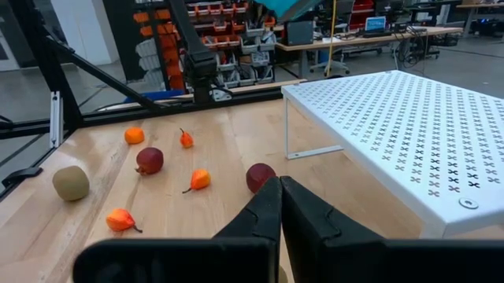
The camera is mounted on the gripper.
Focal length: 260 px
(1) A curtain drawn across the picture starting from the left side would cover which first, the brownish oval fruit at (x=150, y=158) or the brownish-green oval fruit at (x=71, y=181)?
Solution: the brownish-green oval fruit
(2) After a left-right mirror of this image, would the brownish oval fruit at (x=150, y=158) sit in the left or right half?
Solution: right
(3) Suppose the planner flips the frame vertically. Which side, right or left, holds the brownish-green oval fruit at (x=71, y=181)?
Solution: left
